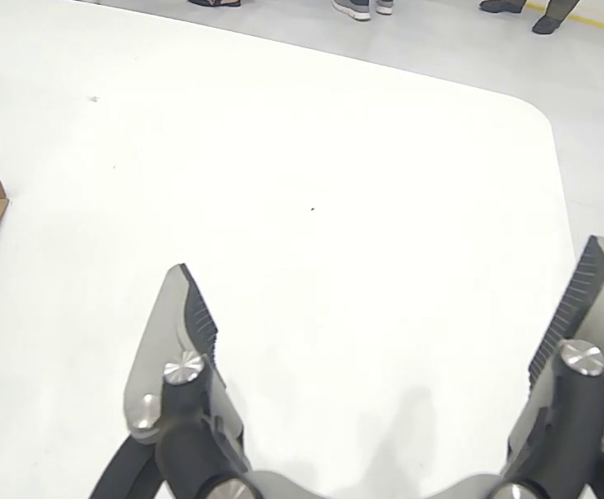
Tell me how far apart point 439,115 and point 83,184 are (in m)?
0.35

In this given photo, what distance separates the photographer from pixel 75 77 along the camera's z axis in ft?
1.45

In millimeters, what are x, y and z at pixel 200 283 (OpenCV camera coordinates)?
(-67, 23, 286)

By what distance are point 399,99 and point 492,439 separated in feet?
1.16

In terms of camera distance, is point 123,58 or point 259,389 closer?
point 259,389

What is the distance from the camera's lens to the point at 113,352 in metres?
0.26

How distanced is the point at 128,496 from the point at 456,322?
238 mm

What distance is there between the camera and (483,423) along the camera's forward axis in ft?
0.74

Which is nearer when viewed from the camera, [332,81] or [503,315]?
[503,315]

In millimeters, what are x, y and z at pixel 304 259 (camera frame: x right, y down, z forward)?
(6, 7, 302)

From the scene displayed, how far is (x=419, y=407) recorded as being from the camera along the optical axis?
9.18 inches

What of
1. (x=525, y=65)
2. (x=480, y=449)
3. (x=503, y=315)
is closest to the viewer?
(x=480, y=449)

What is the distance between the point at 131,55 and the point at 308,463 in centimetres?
46.7

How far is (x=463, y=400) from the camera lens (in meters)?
0.23

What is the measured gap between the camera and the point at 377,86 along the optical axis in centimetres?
44.5

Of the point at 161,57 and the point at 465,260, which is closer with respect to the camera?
the point at 465,260

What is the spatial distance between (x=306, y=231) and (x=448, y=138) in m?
0.19

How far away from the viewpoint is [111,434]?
0.23m

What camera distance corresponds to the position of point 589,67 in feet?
6.16

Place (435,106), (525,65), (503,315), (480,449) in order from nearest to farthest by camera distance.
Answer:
(480,449), (503,315), (435,106), (525,65)

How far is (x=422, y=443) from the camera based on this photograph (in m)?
0.22

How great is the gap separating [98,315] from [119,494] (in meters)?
0.22

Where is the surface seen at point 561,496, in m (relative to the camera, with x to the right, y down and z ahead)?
(0.042, 0.040, 0.056)
